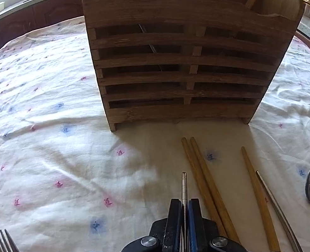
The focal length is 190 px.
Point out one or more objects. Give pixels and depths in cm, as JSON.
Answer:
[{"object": "metal chopstick", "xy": [184, 187], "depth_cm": 13.1}, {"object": "slatted wooden utensil holder", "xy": [186, 59], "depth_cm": 12.8}, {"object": "flowered tablecloth", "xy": [50, 137], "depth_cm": 16.9}, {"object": "single wooden chopstick", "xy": [258, 191], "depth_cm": 13.3}]

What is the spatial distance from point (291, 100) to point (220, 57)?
6.55 inches

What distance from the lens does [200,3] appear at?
9.7 centimetres

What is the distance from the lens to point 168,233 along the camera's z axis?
0.257ft

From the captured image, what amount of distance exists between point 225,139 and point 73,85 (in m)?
0.185

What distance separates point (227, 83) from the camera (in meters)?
0.145

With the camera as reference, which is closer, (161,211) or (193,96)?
(161,211)

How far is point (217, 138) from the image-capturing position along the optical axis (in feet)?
0.557

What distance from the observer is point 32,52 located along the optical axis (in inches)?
12.14

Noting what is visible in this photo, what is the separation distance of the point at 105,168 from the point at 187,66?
99 millimetres

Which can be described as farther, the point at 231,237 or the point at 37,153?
the point at 37,153

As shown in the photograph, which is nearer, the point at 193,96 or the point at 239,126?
the point at 193,96

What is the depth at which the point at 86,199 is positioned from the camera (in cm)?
13.0

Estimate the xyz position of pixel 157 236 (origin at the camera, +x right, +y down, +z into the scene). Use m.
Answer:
(0.000, 0.050, 0.078)

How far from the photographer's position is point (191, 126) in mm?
178

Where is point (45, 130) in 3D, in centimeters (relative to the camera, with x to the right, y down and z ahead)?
(-11.1, 0.1, 17.5)

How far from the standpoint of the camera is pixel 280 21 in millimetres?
101

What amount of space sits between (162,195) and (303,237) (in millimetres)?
124
